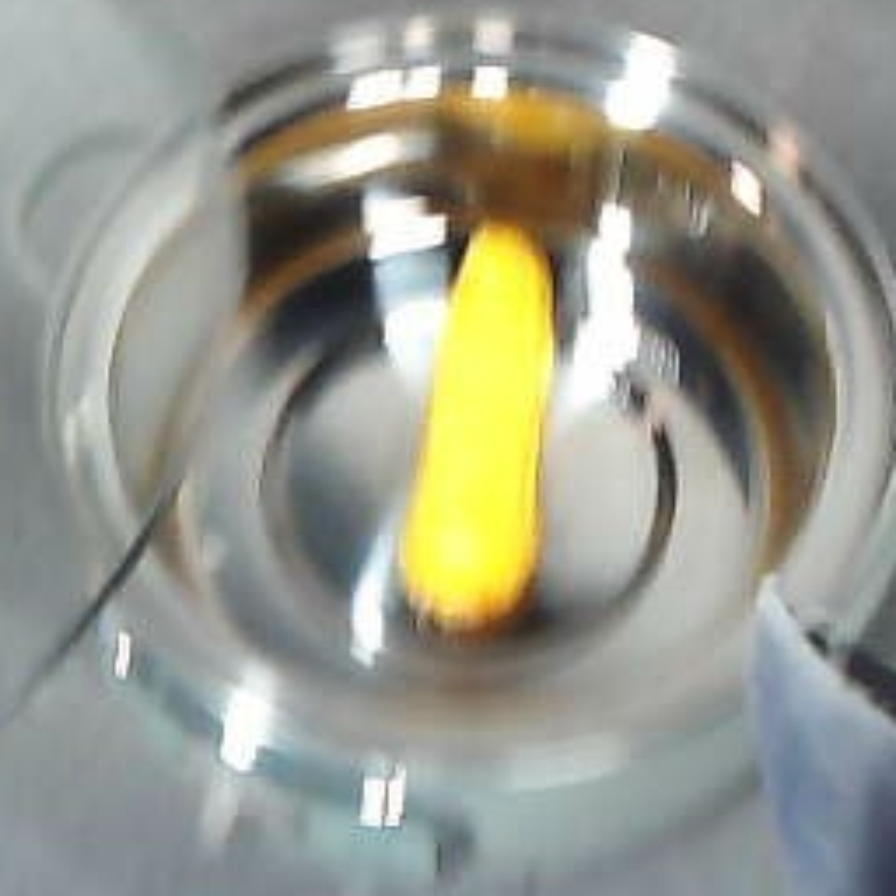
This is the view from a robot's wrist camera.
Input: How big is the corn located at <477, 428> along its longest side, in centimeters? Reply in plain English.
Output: In real life, the corn located at <477, 428> is about 12.8 cm long.
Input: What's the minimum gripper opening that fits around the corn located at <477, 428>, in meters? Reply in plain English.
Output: The physical width of the corn located at <477, 428> comes out to 0.037 m.
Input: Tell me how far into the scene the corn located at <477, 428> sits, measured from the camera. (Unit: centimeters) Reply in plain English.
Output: The corn located at <477, 428> has a depth from the camera of 47.3 cm.
